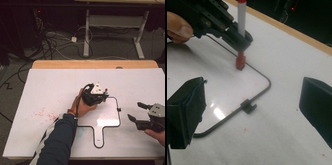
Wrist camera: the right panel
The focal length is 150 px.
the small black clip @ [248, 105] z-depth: 214 mm
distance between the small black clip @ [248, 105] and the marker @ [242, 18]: 121 mm
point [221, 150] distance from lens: 166 mm
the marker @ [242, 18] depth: 206 mm
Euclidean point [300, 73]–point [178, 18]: 235 mm
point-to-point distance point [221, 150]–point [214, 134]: 22 mm
